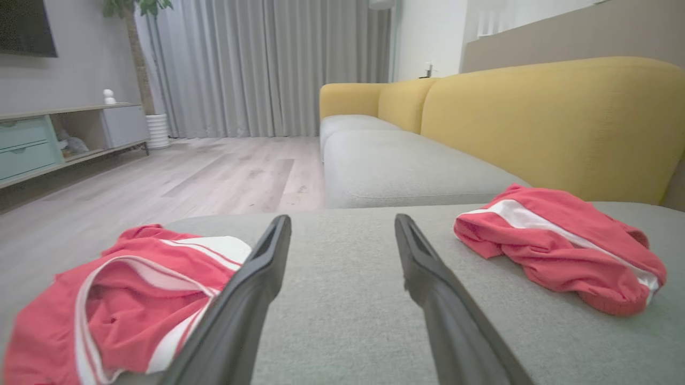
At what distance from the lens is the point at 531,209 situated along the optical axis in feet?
1.006

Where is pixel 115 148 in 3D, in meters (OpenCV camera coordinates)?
(-1.867, -0.462, 2.090)

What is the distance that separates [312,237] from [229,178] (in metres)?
1.699

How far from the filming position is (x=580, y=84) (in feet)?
2.095

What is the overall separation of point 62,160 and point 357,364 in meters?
2.348

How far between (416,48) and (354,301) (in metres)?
2.814

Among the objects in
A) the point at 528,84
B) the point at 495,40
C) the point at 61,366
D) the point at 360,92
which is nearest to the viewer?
the point at 61,366

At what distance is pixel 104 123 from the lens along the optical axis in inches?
77.90

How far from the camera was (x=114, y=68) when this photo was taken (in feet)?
8.154

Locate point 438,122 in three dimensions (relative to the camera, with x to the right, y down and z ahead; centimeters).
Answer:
(52.1, -44.6, 141.8)

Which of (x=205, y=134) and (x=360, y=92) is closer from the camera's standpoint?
(x=360, y=92)

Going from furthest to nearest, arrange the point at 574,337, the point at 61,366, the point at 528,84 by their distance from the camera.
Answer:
the point at 528,84
the point at 574,337
the point at 61,366

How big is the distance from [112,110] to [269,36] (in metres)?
1.988

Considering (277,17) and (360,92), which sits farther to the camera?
(277,17)

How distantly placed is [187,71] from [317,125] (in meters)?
1.751

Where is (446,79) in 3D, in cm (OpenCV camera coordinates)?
(56.5, -68.0, 141.0)

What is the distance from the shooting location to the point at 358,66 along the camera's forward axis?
134.38 inches

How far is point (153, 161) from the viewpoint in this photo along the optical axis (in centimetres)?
234.3

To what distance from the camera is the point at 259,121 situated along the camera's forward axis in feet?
11.580

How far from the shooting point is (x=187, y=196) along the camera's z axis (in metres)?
1.555

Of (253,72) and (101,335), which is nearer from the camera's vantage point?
(101,335)

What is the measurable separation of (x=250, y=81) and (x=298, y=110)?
69.9cm

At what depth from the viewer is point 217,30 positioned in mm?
3086
